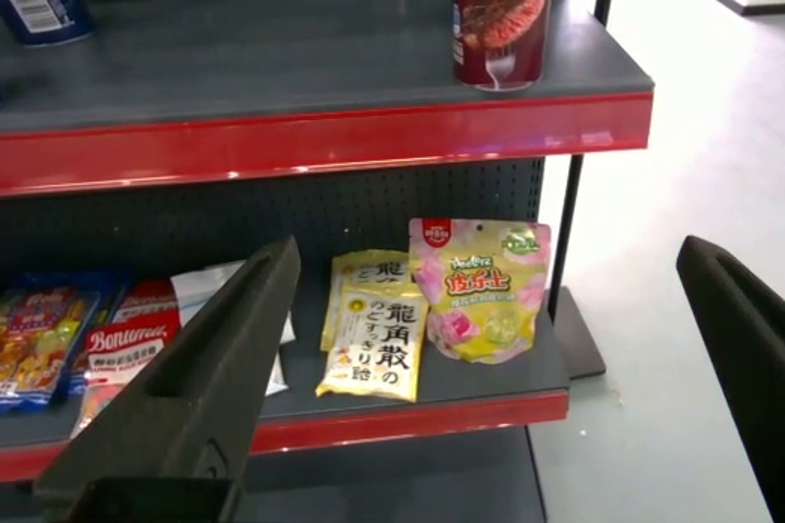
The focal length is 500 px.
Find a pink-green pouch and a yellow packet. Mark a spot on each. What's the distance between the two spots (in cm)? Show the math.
Pink-green pouch: at (480, 286), depth ~ 62.6 cm
Yellow packet: at (382, 325), depth ~ 71.1 cm
Gap across the image ~ 14.7 cm
Depth gap = 71.1 - 62.6 = 8.5 cm
Distance = sqrt(gap across the image**2 + depth gap**2) = sqrt(14.7**2 + 8.5**2) = 17.0 cm
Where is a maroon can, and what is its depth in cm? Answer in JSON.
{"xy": [498, 36], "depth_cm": 32.0}
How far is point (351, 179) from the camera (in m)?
0.749
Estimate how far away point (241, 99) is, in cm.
34.4
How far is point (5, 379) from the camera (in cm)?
65.4
